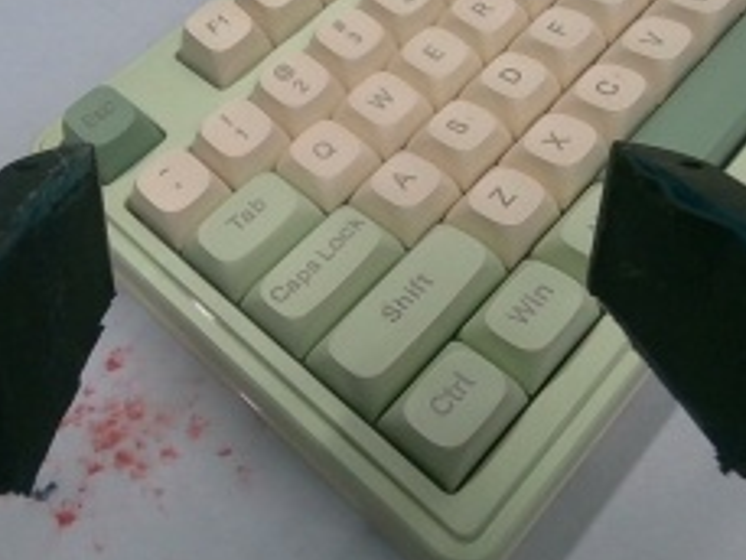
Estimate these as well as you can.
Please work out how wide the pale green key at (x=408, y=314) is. Roughly 0.7 in.
